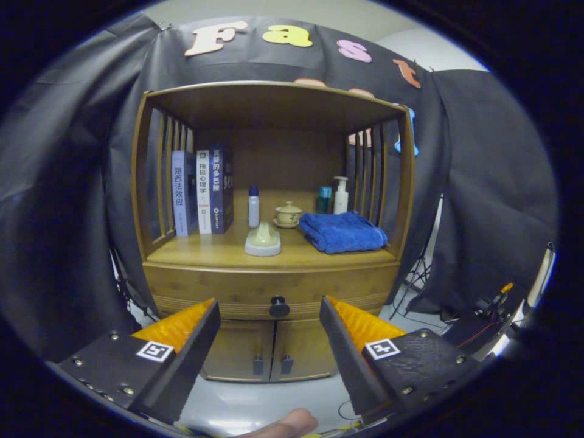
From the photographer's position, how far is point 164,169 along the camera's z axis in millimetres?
385

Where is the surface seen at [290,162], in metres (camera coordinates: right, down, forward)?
(-0.002, -0.227, 0.668)

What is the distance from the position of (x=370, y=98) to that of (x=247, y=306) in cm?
53.8

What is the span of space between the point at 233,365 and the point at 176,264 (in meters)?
0.412

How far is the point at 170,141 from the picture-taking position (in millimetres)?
384

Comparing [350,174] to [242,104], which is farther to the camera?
[350,174]

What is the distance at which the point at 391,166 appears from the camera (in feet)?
2.592

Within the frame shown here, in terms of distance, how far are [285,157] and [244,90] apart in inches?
14.60

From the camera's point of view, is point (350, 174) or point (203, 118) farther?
point (350, 174)

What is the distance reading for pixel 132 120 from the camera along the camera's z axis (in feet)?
1.484

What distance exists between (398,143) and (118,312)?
4.747 feet

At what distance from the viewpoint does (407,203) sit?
376mm

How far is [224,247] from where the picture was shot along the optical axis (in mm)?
415

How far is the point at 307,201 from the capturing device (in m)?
0.710

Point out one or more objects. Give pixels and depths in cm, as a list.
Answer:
- drawer [272,291]: 35.2 cm
- pale ornament [263,239]: 39.2 cm
- small bottle [253,207]: 57.2 cm
- folded blue towel [342,232]: 42.4 cm
- bench [219,250]: 39.4 cm
- lidded cup [288,215]: 58.2 cm

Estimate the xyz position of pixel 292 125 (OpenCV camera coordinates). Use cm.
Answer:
(0.8, -34.8, 58.3)

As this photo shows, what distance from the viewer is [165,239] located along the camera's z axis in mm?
402

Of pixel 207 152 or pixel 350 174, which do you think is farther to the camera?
pixel 350 174
